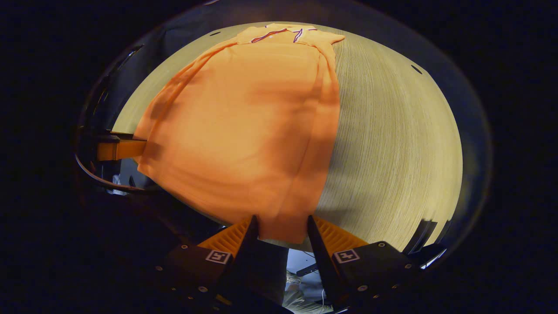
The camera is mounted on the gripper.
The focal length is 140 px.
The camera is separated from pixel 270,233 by 13 cm.
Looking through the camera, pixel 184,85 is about 17 cm away.
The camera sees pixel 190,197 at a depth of 14 cm.
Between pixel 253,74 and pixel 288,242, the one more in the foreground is pixel 288,242.
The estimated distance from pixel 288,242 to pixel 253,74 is 26 cm.
